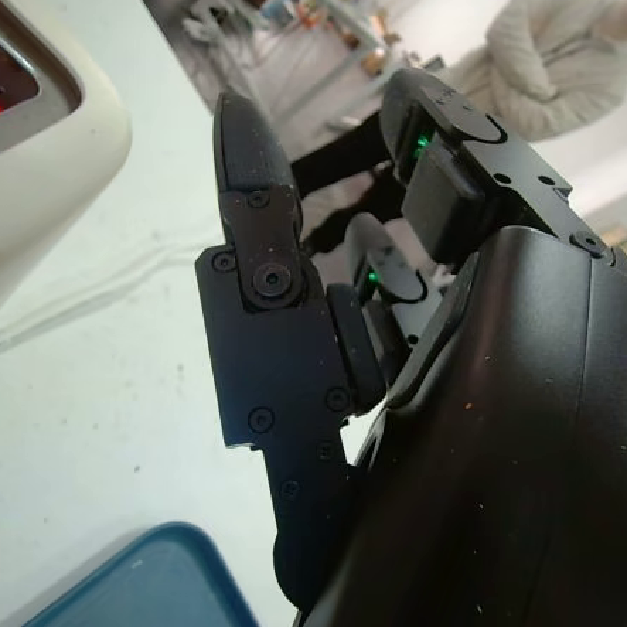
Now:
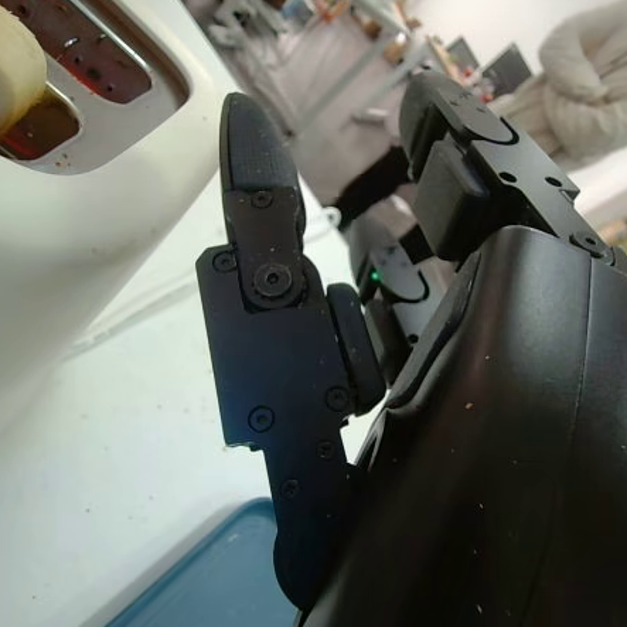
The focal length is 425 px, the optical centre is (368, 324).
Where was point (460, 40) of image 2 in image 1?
[437, 58]
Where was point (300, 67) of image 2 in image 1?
[276, 69]
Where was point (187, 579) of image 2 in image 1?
[80, 608]
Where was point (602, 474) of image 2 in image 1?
on the gripper
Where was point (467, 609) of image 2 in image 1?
on the gripper
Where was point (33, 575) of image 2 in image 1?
out of view
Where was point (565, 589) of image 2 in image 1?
on the gripper
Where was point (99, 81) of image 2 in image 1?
out of view
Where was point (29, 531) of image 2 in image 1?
out of view
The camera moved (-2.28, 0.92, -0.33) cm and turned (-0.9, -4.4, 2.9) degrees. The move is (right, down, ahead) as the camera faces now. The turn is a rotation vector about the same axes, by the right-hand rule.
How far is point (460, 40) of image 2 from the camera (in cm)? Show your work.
Same point in image 1: (437, 58)
Lens distortion: small
With the camera's turn undone = (437, 58) rotated by (0.9, 4.4, -2.9) degrees = (458, 41)
Shift in x = 458 - 460 = -2 px, too small to triangulate
Depth by eye ~ 298.5 cm
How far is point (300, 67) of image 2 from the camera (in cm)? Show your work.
Same point in image 1: (276, 69)
Lens distortion: small
With the camera's turn undone = (276, 69) rotated by (0.9, 4.4, -2.9) degrees = (296, 68)
Shift in x = 296 - 300 = -4 px, too small to triangulate
Depth by eye ~ 241.0 cm
